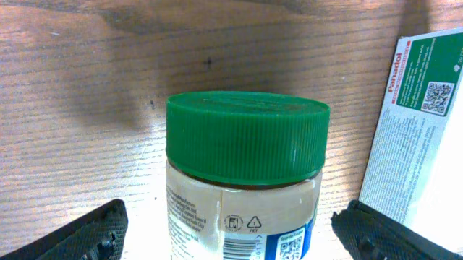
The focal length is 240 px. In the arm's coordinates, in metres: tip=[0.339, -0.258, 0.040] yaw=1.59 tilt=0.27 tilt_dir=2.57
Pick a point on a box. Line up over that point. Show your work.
Box: pixel (412, 188)
Where the gripper would land: (231, 213)
Gap right in the picture ≈ 0.090 m
Gap up in the picture ≈ 0.002 m
Picture right, in the arm's axes = (cos(yaw), sin(yaw)) = (cos(1.59), sin(1.59)) = (-0.019, 1.000)
Picture up, in the arm's axes = (-sin(yaw), cos(yaw)) = (-1.000, -0.019)
Move = gap right × picture right + gap up × picture up = 0.090 × (-0.019, 1.000) + 0.002 × (-1.000, -0.019) = (-0.004, 0.090) m
New position = tip + move = (0.339, -0.258) + (-0.004, 0.090) = (0.335, -0.168) m
Length of the move = √((-0.004)² + 0.090²) = 0.090 m
Lined up already (within 0.02 m)? 0.090 ≥ 0.02, so no
